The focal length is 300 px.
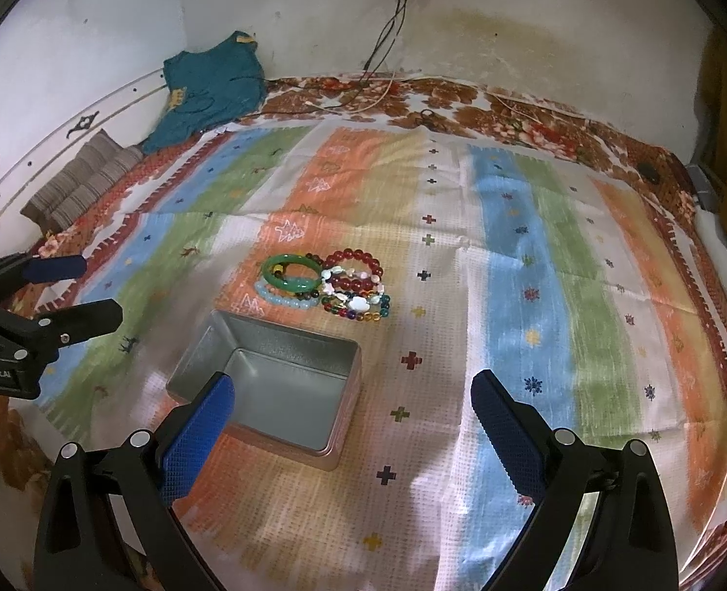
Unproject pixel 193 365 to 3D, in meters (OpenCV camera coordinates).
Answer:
(-0.146, 0.061, 0.224)

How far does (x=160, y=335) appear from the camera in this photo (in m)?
0.290

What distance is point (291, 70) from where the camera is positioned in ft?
2.888

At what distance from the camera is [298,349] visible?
256 mm

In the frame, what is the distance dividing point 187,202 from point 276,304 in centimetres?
32.9

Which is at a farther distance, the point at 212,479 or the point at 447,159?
the point at 447,159

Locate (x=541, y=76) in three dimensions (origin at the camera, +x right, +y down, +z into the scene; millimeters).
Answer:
(591, -719, 651)

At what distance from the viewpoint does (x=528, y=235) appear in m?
0.386

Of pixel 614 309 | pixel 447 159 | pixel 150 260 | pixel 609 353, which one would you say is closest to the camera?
pixel 609 353

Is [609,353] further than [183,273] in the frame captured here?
No

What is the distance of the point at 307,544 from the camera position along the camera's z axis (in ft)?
0.538

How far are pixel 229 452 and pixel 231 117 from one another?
0.923m

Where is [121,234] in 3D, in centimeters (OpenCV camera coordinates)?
(-47.1, -11.9, 43.3)

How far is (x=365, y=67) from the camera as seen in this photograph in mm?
828

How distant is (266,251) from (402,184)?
0.252 meters

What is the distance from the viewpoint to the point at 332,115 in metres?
0.708

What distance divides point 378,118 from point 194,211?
1.710 feet

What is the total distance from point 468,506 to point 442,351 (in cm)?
15.2

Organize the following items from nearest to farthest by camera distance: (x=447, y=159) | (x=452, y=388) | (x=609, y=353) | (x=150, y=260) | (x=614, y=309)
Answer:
(x=452, y=388) → (x=609, y=353) → (x=614, y=309) → (x=150, y=260) → (x=447, y=159)

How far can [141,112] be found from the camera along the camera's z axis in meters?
0.716

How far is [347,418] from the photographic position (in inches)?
8.64

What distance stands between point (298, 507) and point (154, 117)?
4.138 ft

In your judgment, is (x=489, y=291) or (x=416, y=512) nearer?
(x=416, y=512)
